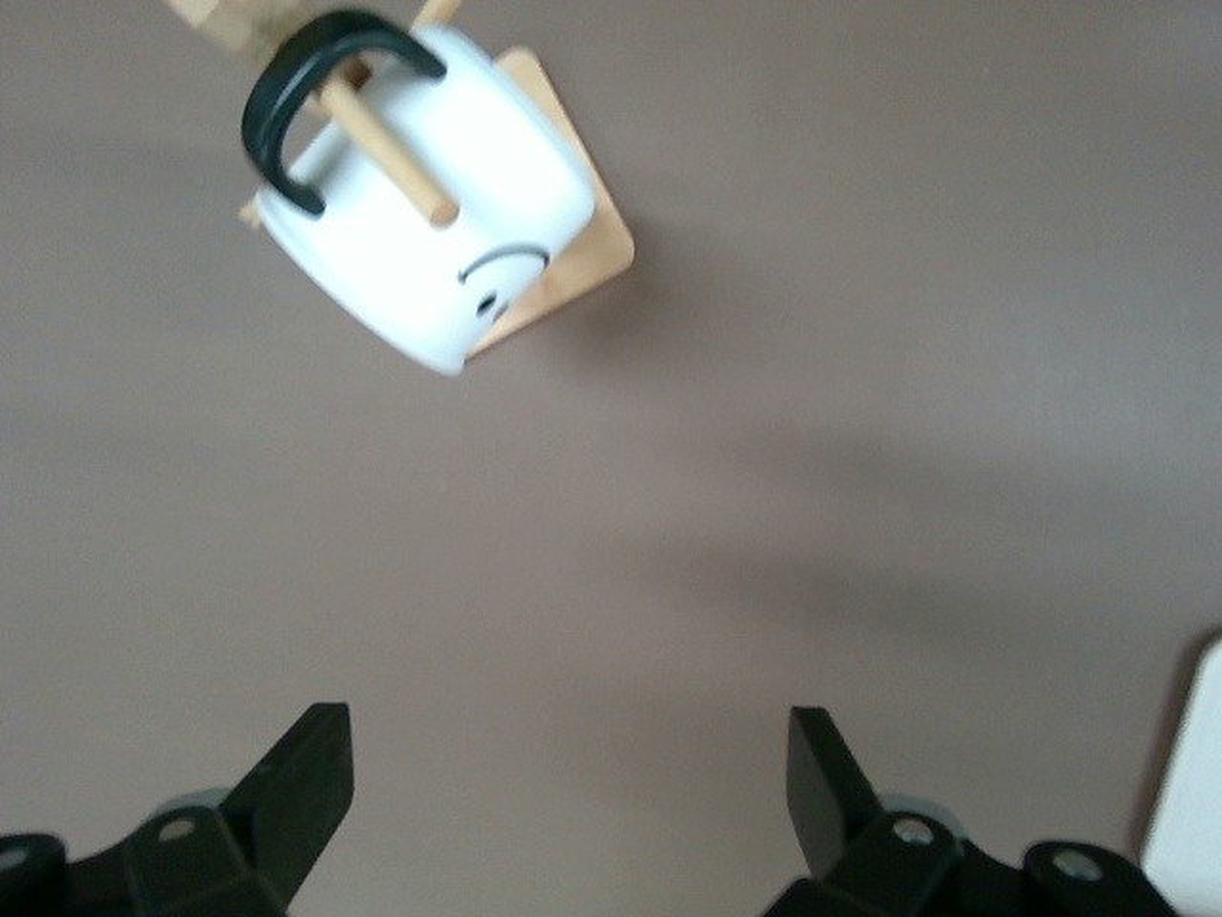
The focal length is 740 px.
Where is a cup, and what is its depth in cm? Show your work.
Position in the image: (426, 285)
Edge pixels: (275, 60), (532, 282)
Size in pixels = sqrt((532 - 275)^2 + (282 - 60)^2) = 340 px
Real size ≈ 10.5 cm
Depth = focal length * real size / size in pixels = 740 * 10.5 / 340 = 22.9 cm
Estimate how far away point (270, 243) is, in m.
0.533
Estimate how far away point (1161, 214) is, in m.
0.498
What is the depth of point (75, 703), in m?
0.590
